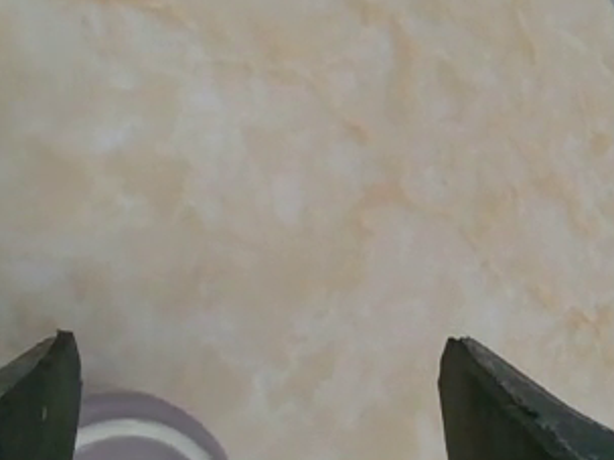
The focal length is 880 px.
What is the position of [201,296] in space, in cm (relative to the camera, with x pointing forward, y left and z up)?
(33.7, 4.1, -2.6)

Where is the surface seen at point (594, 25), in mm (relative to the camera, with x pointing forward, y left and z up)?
(511, -166, 118)

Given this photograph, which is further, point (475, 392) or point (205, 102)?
point (205, 102)

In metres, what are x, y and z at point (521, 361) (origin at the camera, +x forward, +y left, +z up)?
(0.445, -0.108, -0.067)

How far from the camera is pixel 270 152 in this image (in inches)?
14.27

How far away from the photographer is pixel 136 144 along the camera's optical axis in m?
0.326

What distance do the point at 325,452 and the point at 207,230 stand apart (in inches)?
4.20

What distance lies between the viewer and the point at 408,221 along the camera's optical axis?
406 mm

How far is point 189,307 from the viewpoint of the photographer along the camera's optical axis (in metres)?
0.333

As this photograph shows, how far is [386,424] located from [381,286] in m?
0.061

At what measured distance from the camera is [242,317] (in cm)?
34.7

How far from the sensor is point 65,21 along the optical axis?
0.313 m

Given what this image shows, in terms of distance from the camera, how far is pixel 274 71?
0.367 meters

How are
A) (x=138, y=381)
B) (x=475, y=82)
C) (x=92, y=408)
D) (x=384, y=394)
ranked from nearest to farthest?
(x=92, y=408) → (x=138, y=381) → (x=384, y=394) → (x=475, y=82)

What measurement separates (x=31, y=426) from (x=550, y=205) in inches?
15.45

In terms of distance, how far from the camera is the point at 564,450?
0.310 ft

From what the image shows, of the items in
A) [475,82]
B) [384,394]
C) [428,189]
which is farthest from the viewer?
[475,82]

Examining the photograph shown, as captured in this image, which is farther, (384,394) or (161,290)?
(384,394)

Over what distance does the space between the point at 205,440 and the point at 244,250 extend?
0.125 meters

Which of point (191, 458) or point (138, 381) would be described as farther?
point (138, 381)

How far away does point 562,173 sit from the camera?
0.479 m

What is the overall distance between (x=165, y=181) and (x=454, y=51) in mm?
178

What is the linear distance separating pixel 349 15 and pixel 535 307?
0.179 m
